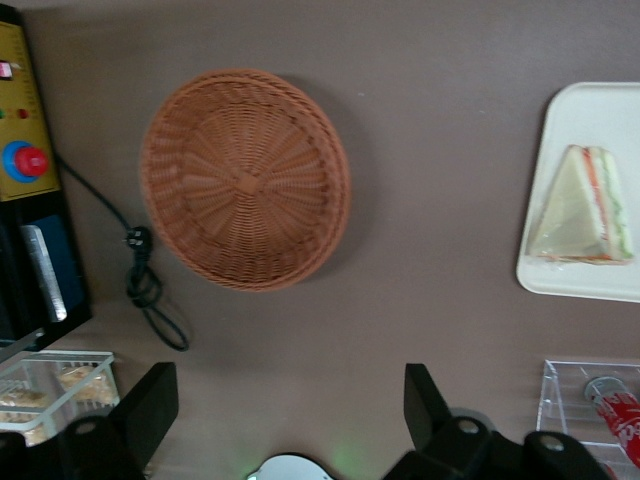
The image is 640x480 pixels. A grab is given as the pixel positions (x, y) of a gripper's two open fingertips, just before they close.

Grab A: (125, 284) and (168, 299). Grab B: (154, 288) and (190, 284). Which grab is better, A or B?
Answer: A

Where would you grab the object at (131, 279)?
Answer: [[124, 286], [160, 285]]

